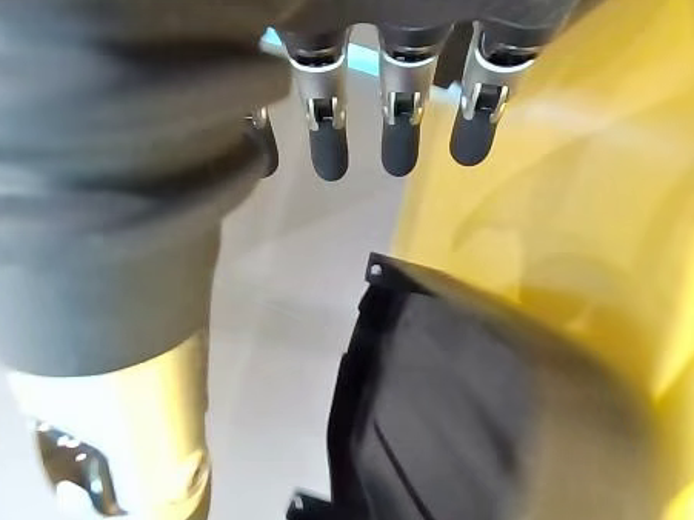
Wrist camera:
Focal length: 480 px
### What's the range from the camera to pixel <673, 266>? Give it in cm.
15.2 centimeters

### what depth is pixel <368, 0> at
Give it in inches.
3.4 inches

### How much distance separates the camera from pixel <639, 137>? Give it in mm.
181 millimeters

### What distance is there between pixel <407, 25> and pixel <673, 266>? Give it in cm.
11.9 centimeters

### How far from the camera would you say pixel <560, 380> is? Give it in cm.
12.0 centimeters

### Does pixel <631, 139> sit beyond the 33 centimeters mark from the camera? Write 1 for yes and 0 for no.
0

